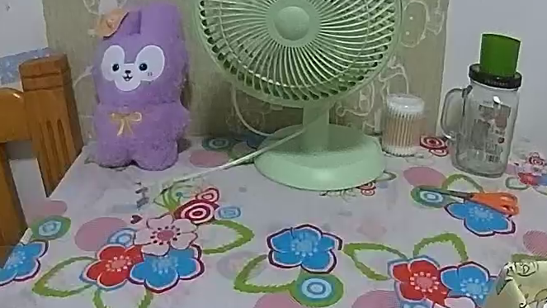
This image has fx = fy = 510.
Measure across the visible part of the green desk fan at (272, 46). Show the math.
Physical span: about 19.8 cm
Opposite edges: (201, 38), (387, 60)
Span in the image = sqrt((387 - 201)^2 + (60 - 38)^2) = 187 px
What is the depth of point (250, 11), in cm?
47.0
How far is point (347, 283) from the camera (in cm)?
46.3
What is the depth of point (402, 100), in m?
0.669
